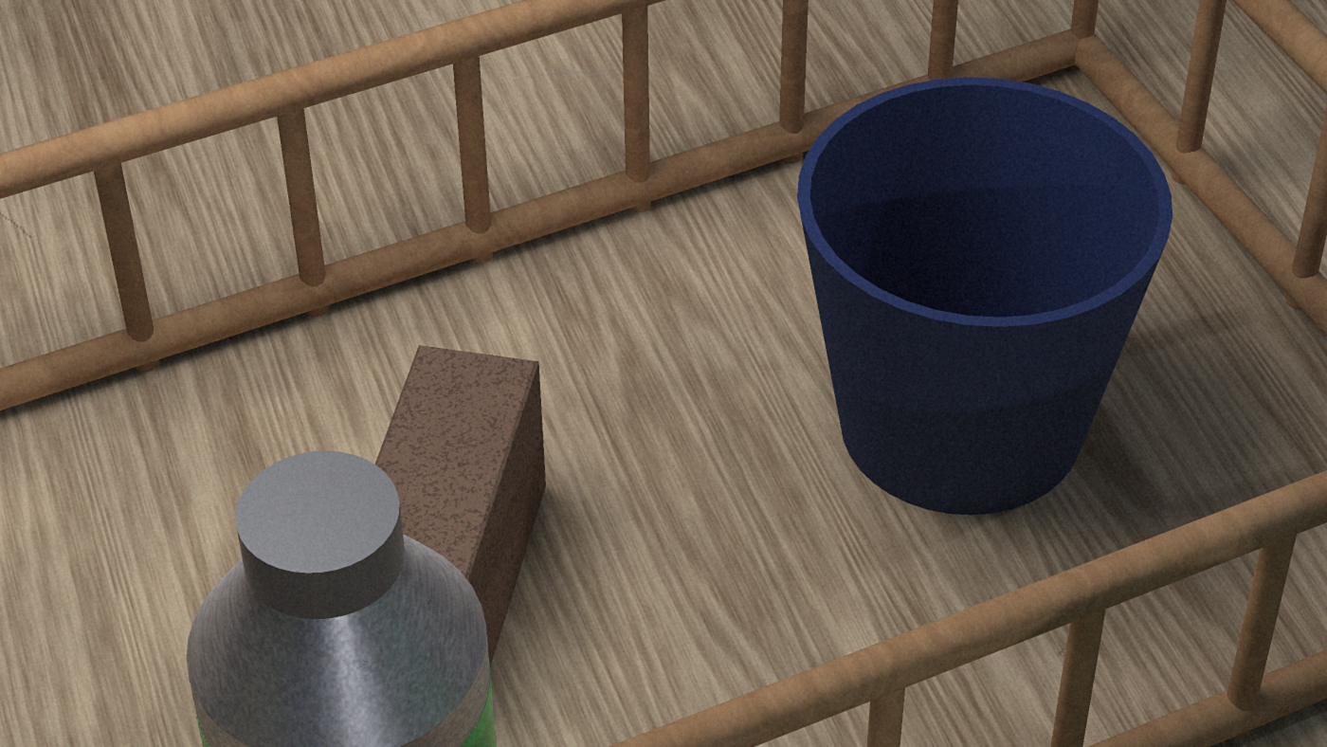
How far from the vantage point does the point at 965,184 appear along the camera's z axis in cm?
67.5

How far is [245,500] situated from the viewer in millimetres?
502

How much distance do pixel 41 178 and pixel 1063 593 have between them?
0.861 feet

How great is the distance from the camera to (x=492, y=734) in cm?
54.4

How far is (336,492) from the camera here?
504 mm

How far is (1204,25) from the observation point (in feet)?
2.329

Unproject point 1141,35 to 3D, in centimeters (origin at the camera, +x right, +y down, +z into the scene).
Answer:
(13.9, -9.8, 79.4)

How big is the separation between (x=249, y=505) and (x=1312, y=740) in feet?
0.841

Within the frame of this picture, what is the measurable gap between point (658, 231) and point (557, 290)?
3.5cm

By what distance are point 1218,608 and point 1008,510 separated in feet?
0.184

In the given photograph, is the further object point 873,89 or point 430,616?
point 873,89

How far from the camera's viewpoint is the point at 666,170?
2.419ft

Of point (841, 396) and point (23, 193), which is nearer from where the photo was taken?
point (841, 396)

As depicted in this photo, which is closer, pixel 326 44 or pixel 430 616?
pixel 430 616

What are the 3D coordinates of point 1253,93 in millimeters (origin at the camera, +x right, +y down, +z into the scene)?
(168, -80, 775)

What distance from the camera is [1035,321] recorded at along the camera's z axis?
1.973 ft

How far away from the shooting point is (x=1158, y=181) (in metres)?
0.634
